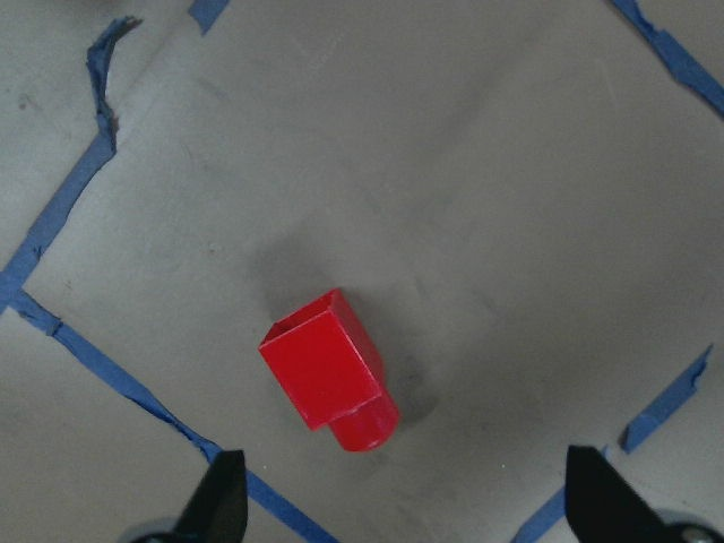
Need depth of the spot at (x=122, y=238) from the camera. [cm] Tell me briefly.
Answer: 21.2 cm, roughly.
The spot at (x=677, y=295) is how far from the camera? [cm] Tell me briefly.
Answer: Around 20.7 cm.
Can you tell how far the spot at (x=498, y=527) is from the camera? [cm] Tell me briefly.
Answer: Looks like 22.9 cm.
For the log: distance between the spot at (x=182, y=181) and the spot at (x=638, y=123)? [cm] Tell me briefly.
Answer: I'd say 17.5 cm.
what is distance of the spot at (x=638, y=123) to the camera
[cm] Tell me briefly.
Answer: I'd say 19.6 cm.
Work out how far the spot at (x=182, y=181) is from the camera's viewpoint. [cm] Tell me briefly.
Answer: 20.7 cm from the camera.
